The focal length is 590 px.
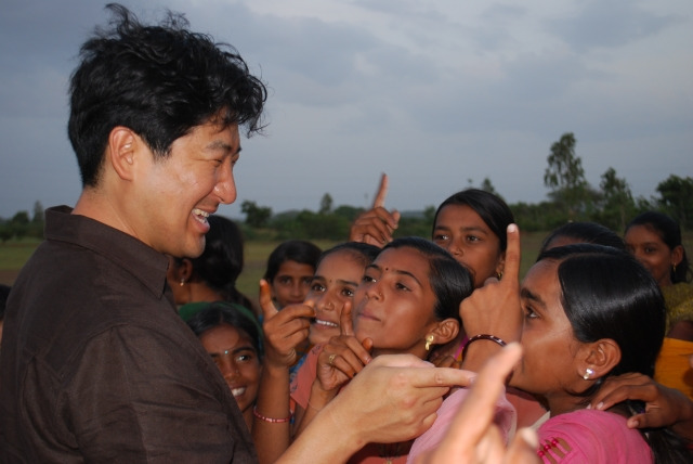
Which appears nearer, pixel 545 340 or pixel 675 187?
pixel 545 340

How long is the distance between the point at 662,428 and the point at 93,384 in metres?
1.98

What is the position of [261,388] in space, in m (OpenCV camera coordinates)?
(-0.36, 0.66, 2.48)

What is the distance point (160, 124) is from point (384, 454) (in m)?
1.63

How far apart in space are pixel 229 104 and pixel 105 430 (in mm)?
986

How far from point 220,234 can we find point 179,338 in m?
3.23

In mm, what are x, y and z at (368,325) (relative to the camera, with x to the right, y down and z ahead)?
(104, 438, 2758)

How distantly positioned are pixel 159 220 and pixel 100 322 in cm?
43

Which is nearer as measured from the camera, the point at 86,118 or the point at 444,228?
the point at 86,118

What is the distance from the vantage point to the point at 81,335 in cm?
138

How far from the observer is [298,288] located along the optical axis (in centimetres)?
523

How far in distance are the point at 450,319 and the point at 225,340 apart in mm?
1347

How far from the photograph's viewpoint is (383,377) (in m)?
1.43

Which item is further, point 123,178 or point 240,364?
point 240,364

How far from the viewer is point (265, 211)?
37.8 m

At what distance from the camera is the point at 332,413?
149 centimetres

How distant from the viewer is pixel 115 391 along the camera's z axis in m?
1.34

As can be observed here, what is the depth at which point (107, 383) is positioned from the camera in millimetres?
1341

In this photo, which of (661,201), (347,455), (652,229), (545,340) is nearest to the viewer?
(347,455)

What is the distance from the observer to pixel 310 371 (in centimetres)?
289

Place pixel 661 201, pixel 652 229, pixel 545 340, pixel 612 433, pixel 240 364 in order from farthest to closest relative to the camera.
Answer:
pixel 661 201 → pixel 652 229 → pixel 240 364 → pixel 545 340 → pixel 612 433

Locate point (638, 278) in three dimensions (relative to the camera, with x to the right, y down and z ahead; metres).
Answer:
(1.08, 0.17, 2.19)

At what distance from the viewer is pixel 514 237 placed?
6.33 ft
